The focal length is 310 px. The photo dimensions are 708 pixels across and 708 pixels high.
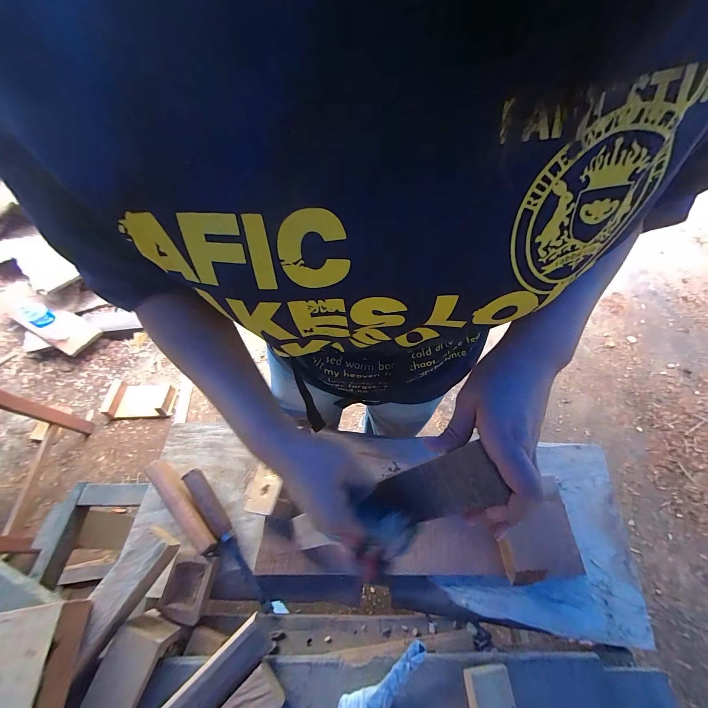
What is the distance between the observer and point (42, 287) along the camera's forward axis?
156.8cm

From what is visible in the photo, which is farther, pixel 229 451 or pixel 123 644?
pixel 229 451

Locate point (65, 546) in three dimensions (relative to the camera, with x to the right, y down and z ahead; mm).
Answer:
(-525, 350, 555)

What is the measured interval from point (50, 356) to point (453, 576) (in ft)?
6.426

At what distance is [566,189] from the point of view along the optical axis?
14.0 cm

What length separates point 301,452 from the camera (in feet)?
0.867

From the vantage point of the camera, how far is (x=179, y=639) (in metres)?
0.445

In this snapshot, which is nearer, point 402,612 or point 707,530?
point 402,612

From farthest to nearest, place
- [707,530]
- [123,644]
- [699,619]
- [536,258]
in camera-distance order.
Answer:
1. [707,530]
2. [699,619]
3. [123,644]
4. [536,258]

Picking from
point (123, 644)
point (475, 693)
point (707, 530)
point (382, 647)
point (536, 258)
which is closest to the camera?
point (536, 258)

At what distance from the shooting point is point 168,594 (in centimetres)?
46.6

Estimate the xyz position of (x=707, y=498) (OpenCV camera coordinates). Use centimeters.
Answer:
(138.0, 56.7, 119.4)

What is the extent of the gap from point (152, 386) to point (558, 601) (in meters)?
1.604

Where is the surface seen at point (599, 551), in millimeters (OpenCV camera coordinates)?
(417, 334, 518)

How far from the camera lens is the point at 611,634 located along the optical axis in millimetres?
465

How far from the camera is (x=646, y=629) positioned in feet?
1.533

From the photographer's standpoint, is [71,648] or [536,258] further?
[71,648]

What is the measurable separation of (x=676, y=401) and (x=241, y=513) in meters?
1.950

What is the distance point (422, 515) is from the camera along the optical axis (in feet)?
0.904

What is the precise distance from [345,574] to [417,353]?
0.411 m

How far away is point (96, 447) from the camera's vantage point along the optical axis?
4.182 ft

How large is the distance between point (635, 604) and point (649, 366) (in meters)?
1.555

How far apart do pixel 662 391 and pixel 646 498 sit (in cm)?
58.1
